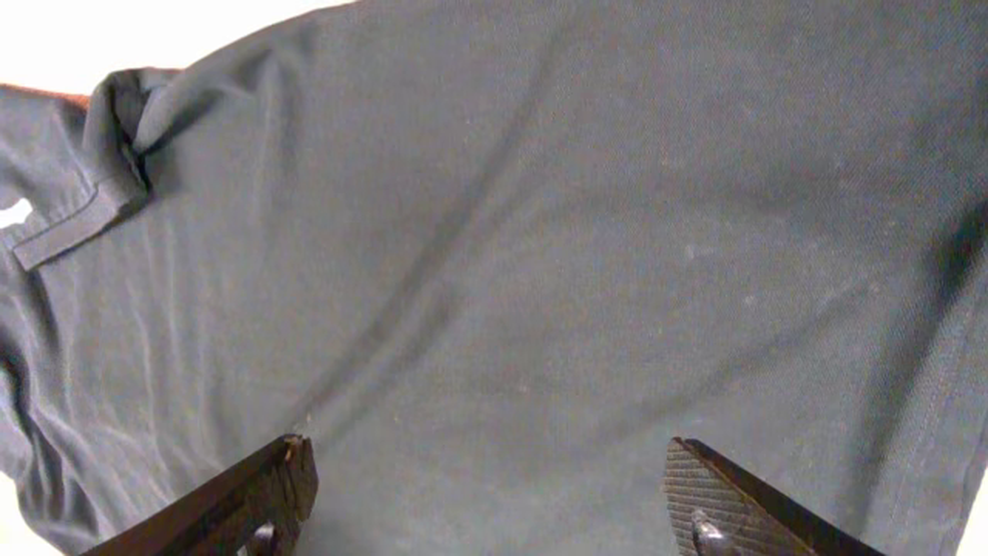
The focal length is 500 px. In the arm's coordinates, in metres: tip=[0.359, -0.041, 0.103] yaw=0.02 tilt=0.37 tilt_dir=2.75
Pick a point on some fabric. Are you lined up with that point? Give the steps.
Fabric: pixel (491, 240)
Spot straight below the gripper: (588, 288)
Offset right in the image ≈ -0.042 m
Offset up in the image ≈ 0.017 m
Image right, in the arm's axes = (cos(yaw), sin(yaw)) = (cos(0.02), sin(0.02)) = (1.000, 0.020)
Image up, in the arm's axes = (-sin(yaw), cos(yaw)) = (-0.020, 1.000)
Move = offset right × image right + offset up × image up = -0.042 × (1.000, 0.020) + 0.017 × (-0.020, 1.000) = (-0.042, 0.016) m
Goal = tip + move = (0.359, -0.041) + (-0.042, 0.016) = (0.317, -0.025) m
Length of the move = √((-0.042)² + 0.016²) = 0.045 m
Lined up (within 0.02 m)? 0.045 ≥ 0.02, so no
